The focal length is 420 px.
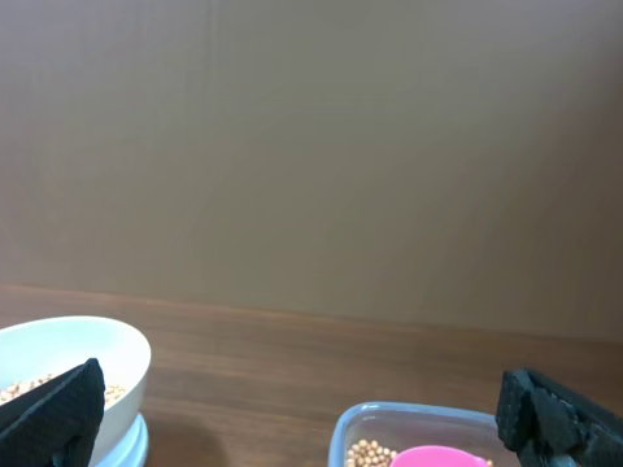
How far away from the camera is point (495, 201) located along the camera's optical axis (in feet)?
1.95

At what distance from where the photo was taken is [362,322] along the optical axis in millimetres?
646

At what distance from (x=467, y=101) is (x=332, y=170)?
7.94 inches

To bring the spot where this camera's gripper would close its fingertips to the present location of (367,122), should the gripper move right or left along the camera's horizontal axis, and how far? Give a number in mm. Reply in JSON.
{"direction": "right", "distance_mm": 79}

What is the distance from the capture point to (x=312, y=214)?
62.2 cm

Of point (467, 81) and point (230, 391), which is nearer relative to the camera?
point (230, 391)

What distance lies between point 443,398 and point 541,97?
0.40 meters

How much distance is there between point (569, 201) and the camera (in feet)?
1.92

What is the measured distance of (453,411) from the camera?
1.163 ft

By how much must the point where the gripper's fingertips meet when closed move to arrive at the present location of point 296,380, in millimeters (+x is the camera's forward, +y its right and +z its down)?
(404, -17, 140)

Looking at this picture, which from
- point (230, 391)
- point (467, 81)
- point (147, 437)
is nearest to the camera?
point (147, 437)

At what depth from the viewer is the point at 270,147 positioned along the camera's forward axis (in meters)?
0.60

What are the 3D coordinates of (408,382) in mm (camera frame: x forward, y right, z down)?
(510, 117, 180)

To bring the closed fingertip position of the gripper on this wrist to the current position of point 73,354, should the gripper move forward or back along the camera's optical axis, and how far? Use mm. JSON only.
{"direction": "forward", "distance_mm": 309}

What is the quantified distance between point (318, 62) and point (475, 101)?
21.5 centimetres

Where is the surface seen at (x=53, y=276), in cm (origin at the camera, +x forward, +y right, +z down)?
(69.0, -42.7, 7.2)

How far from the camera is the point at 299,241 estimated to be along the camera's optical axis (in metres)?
0.64

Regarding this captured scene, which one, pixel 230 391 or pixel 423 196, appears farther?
pixel 423 196

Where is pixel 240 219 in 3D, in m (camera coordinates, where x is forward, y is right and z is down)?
(0.634, -0.106, -0.021)

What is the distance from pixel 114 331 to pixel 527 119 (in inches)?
22.01

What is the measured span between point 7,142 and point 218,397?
0.51 metres

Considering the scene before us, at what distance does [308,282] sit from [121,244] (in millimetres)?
302

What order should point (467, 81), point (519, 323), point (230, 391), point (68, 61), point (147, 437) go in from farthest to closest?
point (519, 323)
point (68, 61)
point (467, 81)
point (230, 391)
point (147, 437)

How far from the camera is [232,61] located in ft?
1.87

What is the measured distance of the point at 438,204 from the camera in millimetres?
602

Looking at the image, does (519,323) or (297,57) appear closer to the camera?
(297,57)

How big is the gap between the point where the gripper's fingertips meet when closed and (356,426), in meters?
0.28
